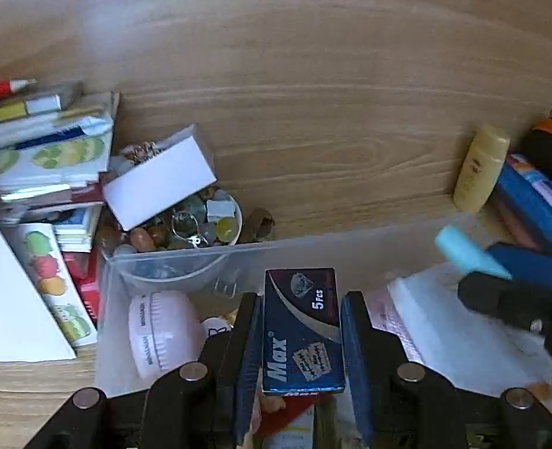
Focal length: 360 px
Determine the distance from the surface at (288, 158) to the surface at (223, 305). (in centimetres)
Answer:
14.2 cm
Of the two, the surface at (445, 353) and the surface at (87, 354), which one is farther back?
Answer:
the surface at (87, 354)
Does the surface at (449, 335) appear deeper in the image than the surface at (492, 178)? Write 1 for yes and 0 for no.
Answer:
0
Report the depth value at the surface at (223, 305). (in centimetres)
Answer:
25.8 cm
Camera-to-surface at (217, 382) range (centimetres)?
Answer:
8.0 cm
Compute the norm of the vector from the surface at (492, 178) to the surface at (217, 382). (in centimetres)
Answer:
36.1 cm
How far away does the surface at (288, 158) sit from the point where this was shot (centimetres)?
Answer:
31.9 cm
